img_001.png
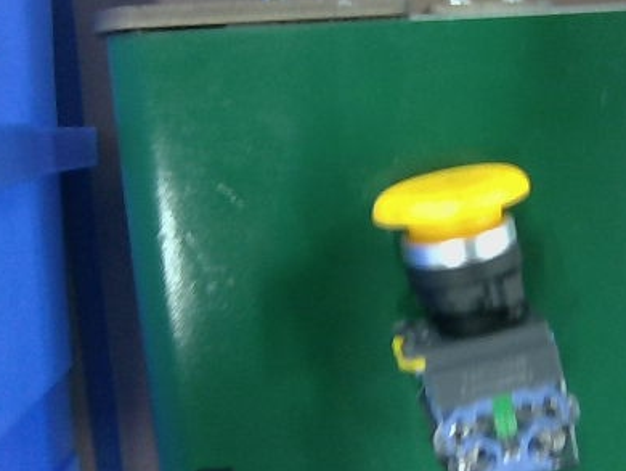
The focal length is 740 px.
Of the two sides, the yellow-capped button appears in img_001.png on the right.
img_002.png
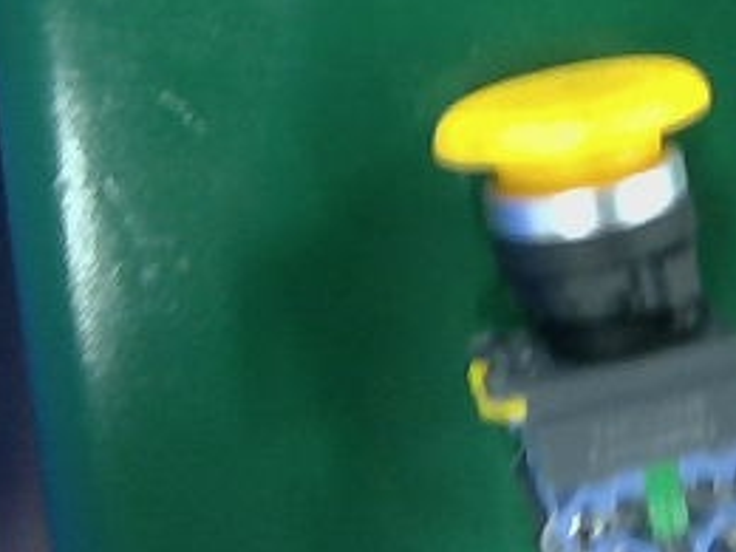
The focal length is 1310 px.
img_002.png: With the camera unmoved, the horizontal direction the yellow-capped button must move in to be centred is left.
